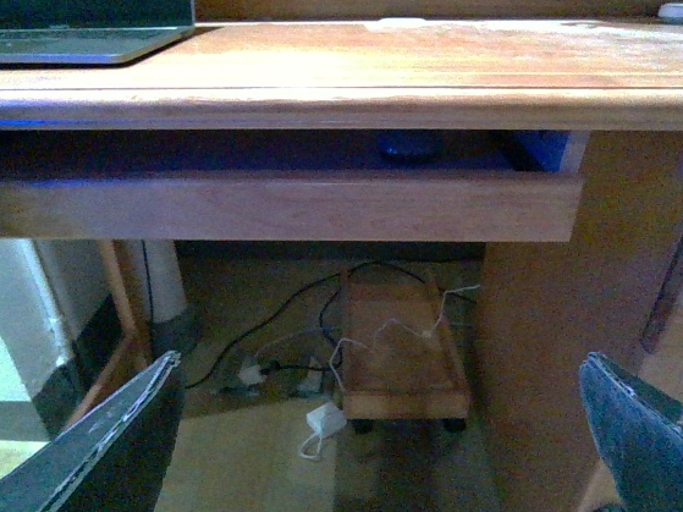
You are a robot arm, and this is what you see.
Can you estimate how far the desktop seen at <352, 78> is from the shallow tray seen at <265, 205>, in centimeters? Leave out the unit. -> 11.2
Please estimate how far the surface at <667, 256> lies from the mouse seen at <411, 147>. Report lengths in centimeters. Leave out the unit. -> 23.9
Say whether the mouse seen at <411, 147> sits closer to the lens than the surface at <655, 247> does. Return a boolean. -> true
